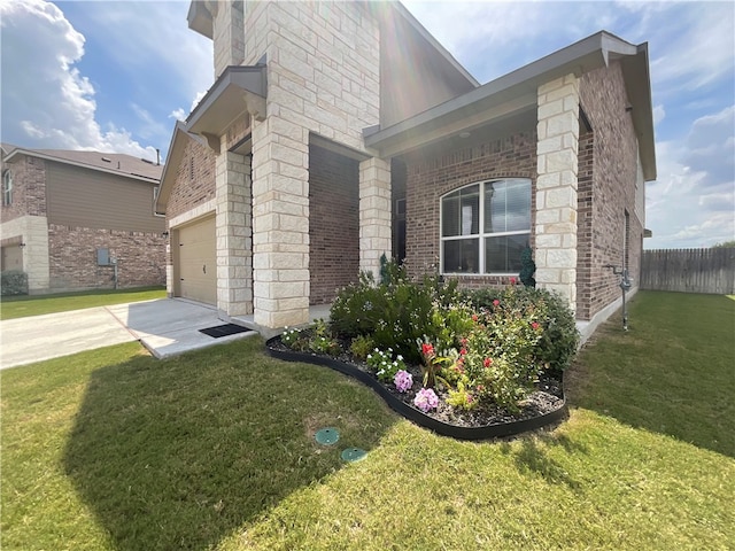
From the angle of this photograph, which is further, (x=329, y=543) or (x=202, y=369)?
(x=202, y=369)

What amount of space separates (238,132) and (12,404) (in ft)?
16.6

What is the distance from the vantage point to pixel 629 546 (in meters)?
1.55

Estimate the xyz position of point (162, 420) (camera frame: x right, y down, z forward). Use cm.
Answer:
(-190, 134, 274)

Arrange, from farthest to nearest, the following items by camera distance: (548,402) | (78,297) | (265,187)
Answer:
(78,297) > (265,187) > (548,402)

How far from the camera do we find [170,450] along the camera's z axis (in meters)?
2.33

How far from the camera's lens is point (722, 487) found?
1.97 meters

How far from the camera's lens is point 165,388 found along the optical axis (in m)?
3.40

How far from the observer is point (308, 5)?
5.26m

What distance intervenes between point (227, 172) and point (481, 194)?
5.25 meters

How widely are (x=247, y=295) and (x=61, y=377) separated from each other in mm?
3005

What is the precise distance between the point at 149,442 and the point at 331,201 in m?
6.35

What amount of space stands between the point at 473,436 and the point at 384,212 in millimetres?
4833

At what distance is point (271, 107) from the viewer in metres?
4.75

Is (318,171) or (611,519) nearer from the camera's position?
(611,519)

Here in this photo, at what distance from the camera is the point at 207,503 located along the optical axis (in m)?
1.84

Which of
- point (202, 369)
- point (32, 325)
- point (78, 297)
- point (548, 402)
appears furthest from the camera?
point (78, 297)

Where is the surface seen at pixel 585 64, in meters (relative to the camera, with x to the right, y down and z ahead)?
(2.78, -2.70, 3.79)

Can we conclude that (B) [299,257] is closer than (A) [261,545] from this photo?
No

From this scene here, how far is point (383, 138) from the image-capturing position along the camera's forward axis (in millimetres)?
5918

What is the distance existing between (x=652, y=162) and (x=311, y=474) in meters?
19.1

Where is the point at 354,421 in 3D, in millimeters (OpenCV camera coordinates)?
(-120, 1336, 2705)

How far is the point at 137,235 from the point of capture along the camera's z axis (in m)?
17.1
